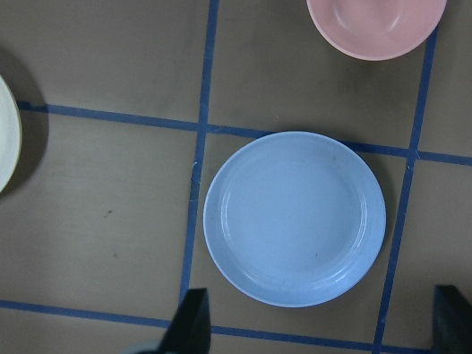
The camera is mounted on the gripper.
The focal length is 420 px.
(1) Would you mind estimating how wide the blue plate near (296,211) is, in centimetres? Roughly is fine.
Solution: 20
